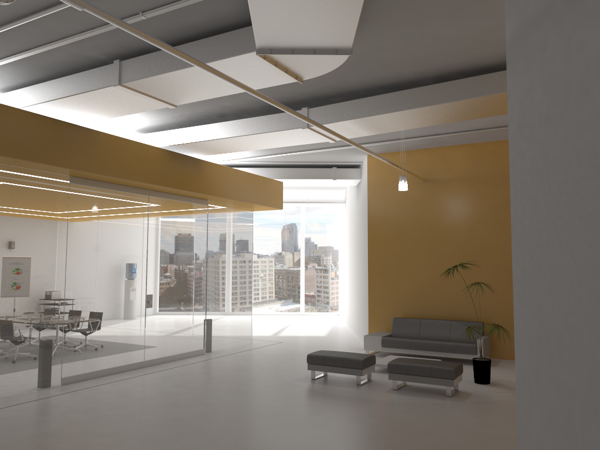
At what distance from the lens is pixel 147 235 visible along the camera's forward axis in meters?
9.75

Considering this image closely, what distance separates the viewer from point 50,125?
24.6ft

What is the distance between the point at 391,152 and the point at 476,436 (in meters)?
7.48

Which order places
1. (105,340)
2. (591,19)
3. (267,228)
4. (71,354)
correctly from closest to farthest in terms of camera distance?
(591,19), (71,354), (105,340), (267,228)

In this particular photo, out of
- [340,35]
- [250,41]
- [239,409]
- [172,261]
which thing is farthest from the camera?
[172,261]

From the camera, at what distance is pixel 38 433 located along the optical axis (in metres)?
5.72

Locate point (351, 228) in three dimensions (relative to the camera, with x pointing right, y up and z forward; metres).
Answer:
(1.56, -0.11, 15.61)

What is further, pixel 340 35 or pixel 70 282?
pixel 70 282

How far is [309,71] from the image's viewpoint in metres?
6.04

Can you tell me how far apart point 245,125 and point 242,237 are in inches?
165

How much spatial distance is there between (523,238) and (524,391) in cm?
113

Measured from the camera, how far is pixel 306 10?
461cm

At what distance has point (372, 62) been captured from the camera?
22.2ft

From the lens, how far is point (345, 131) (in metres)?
8.36

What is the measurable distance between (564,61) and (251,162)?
33.8ft

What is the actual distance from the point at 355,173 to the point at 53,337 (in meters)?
8.17

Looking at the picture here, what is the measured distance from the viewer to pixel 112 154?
27.7ft

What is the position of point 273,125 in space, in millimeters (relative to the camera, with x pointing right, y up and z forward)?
(-431, 1614, 8397)

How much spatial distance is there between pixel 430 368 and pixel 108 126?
7234 millimetres

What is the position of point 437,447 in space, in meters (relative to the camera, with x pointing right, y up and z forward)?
(1.41, -2.28, 5.33)

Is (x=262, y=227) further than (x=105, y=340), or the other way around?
(x=262, y=227)

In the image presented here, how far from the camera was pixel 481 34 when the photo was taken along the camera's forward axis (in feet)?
19.5

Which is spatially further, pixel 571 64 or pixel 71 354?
pixel 71 354
